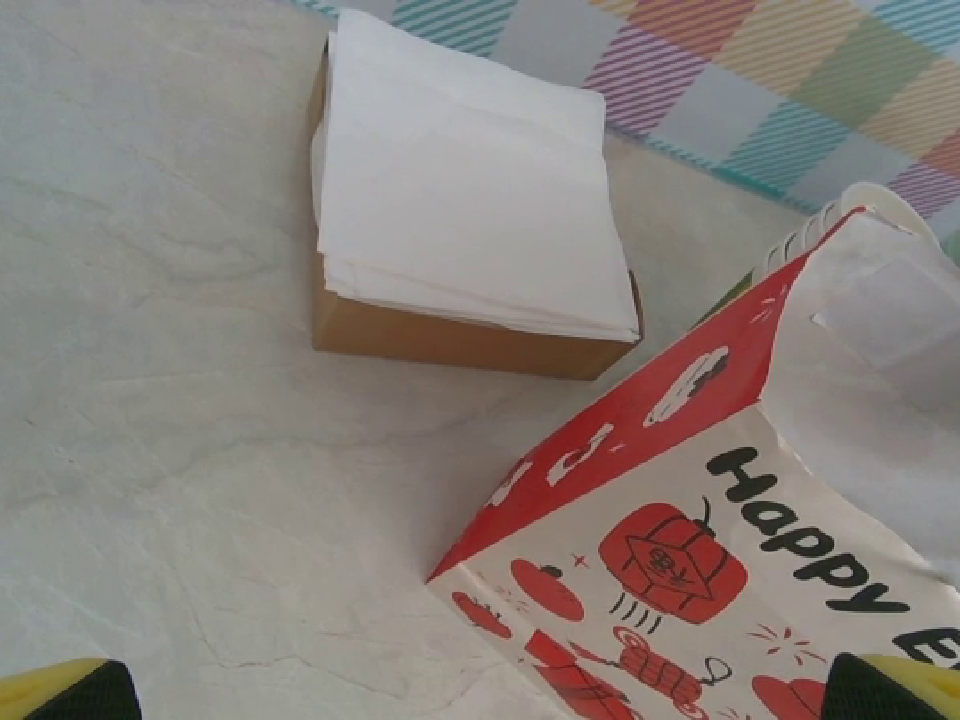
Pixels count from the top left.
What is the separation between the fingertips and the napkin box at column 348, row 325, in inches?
12.9in

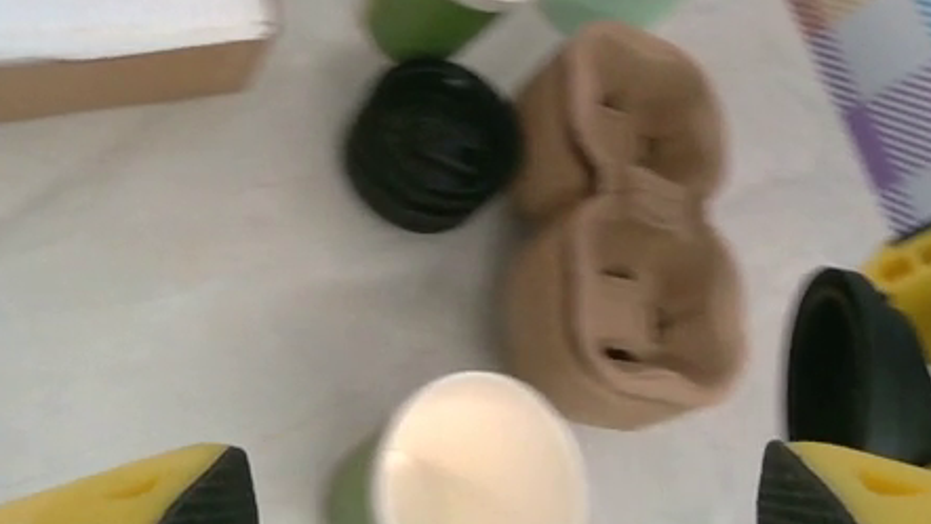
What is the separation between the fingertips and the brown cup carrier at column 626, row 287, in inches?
14.4in

